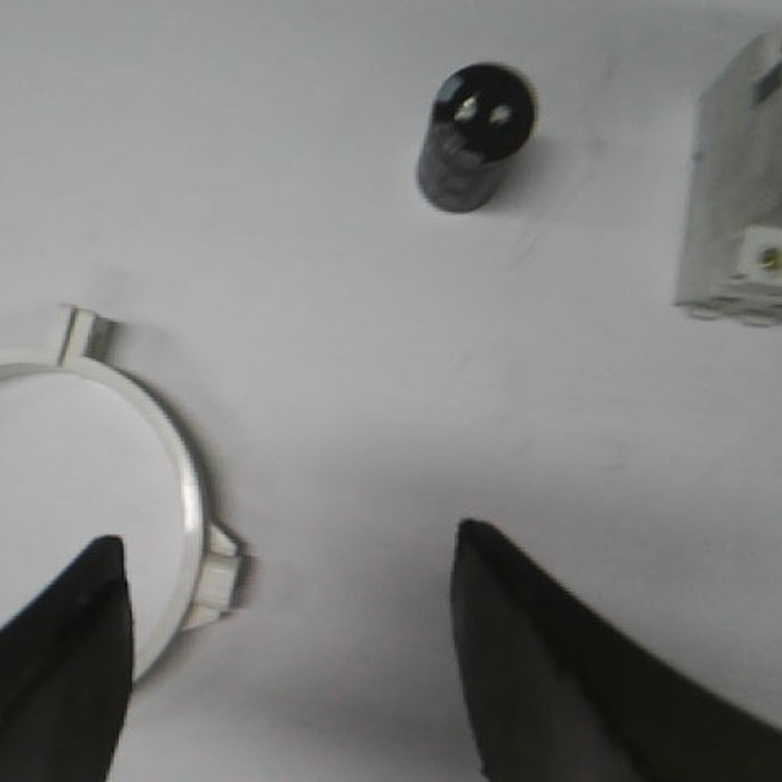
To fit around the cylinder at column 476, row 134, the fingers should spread 1 inch.
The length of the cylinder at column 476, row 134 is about 2 inches.
